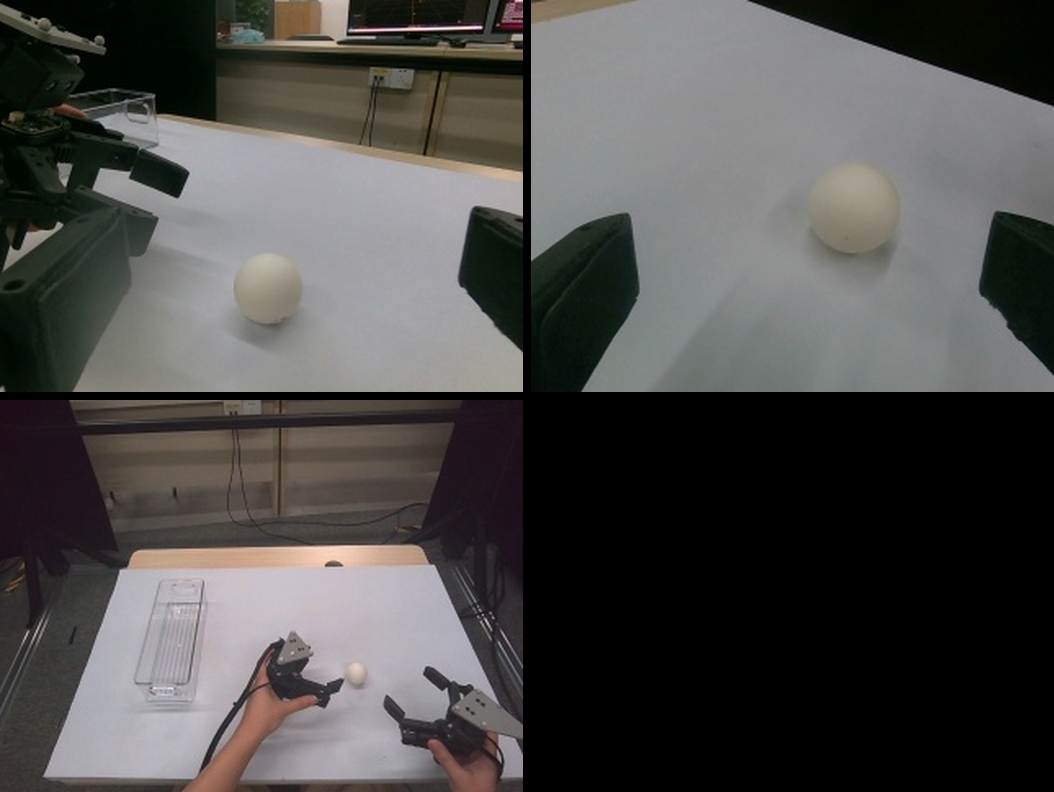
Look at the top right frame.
<question>Is the ball at pixel (854, 208)'s width under 2.2 cm?
1) Yes
2) No</question>
<answer>2) No</answer>
<question>What's the distance from my viewpoint to the ball at pixel (854, 208)?
1) 7.4 cm
2) 21.9 cm
3) 15.3 cm
4) 10.7 cm</question>
<answer>3) 15.3 cm</answer>
